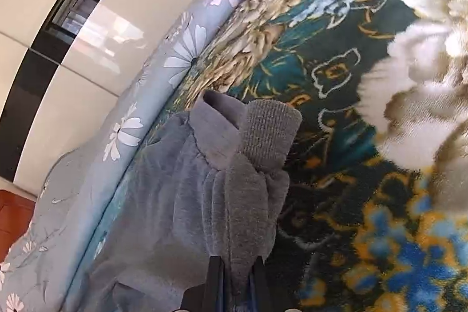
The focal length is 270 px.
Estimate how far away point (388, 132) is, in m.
0.144
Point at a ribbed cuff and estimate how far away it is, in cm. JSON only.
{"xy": [271, 123], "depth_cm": 15.0}
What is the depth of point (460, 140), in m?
0.105
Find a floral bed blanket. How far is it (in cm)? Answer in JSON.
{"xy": [424, 35], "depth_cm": 13.7}
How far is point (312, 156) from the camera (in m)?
0.189
